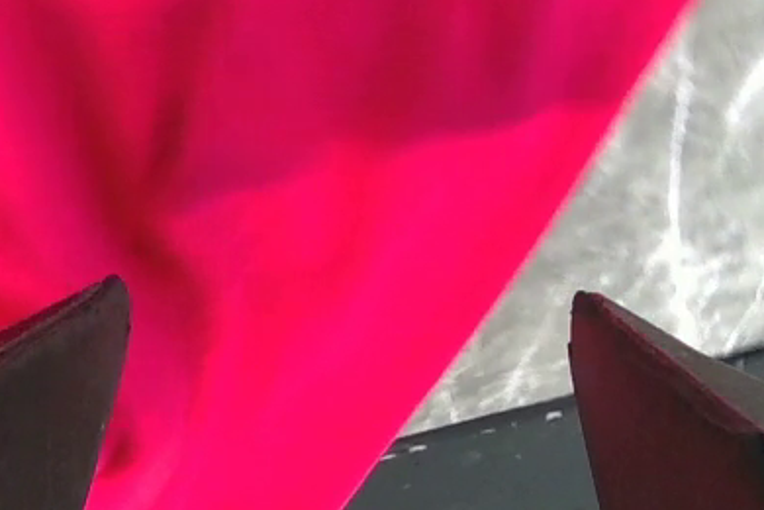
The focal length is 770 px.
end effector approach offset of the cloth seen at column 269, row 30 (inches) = 2.4
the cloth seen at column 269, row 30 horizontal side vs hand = left
